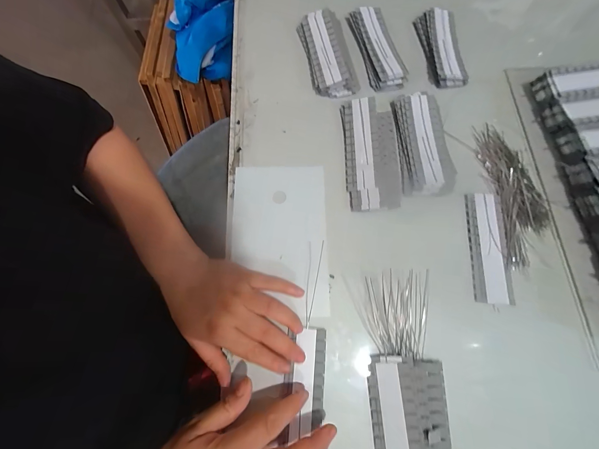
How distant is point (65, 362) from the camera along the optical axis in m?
0.310

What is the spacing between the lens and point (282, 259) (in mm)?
316

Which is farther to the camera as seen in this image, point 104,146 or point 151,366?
point 151,366

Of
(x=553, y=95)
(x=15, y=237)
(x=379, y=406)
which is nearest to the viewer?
(x=379, y=406)

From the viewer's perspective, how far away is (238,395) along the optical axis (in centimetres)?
23.5

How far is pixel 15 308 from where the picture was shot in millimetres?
305

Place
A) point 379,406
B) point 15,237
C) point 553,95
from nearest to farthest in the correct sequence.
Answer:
point 379,406
point 15,237
point 553,95

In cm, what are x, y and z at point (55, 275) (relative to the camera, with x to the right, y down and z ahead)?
(-29.7, 6.2, 33.0)

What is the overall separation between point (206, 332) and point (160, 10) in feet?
3.310

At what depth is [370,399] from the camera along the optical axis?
27.3 centimetres

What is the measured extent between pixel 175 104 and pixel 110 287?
0.653 metres

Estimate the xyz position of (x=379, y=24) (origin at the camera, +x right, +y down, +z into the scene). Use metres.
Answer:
(0.116, -0.290, 0.403)

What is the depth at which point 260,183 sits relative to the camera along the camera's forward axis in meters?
0.341

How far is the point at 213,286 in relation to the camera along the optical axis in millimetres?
270

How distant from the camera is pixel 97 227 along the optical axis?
0.350 metres

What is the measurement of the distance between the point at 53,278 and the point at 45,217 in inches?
2.92

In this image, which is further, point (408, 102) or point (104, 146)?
point (408, 102)

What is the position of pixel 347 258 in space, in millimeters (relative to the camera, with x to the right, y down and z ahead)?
(55, 40, 318)

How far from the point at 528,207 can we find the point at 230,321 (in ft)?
1.166

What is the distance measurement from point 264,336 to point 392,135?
0.939 feet

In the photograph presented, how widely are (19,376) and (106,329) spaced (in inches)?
3.28

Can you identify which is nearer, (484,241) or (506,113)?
(484,241)

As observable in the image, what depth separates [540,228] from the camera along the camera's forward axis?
1.054ft
